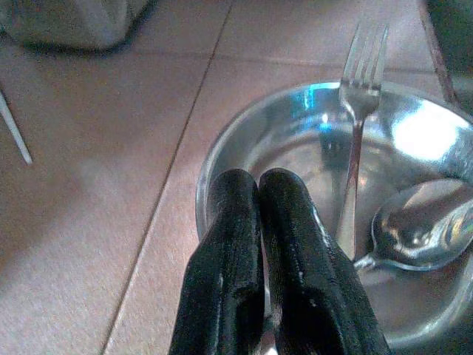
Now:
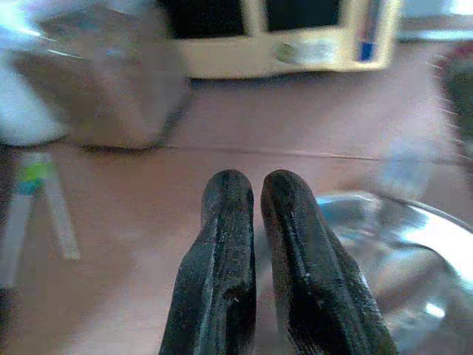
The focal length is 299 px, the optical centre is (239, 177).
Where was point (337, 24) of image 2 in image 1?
out of view
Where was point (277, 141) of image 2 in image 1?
[256, 48]
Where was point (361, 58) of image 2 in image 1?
out of view
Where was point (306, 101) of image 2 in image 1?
[286, 10]
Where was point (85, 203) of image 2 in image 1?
[38, 109]
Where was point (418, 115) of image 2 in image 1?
[399, 27]
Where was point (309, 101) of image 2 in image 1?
[289, 10]
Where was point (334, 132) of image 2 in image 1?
[316, 41]
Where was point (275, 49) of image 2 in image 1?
out of view
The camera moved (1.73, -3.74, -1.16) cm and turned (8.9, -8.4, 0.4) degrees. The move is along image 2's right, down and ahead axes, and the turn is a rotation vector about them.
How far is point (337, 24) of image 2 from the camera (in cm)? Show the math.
Match in image 1: out of view, so can't triangulate
Depth ≈ 26.2 cm
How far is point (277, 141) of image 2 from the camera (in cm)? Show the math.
Match in image 1: (256, 48)
Lens distortion: small
Corrected for the turn = (256, 48) rotated by (-8.9, 8.4, -0.4) degrees = (298, 98)
Parallax in y = 98 − 141 = -43 px
Pixels from centre = 98 − 177 = -79 px
Depth = (focal length × move down − pixels from centre × move ahead) / parallax = (299 × (-3.74) − (-79) × (-1.16)) / (-43) = (-1118.26 − 91.64) / (-43) = -1209.9 / (-43) = 28.1 cm
